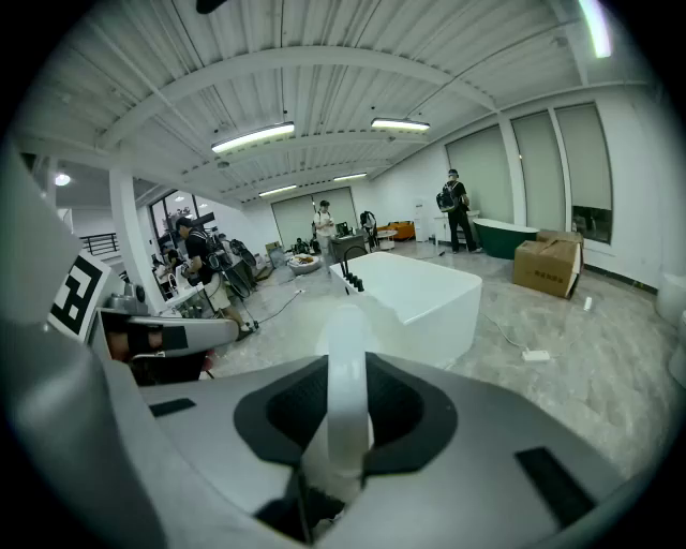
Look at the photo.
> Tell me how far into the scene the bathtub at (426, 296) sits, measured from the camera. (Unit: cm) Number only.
137.4
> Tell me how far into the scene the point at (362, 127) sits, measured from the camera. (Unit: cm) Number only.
257.0
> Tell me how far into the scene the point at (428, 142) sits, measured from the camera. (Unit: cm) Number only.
313.8
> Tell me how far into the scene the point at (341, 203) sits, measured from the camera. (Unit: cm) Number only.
636.8
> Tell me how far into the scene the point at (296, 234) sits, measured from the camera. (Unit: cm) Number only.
632.4
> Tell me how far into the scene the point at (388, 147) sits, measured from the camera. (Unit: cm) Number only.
359.3
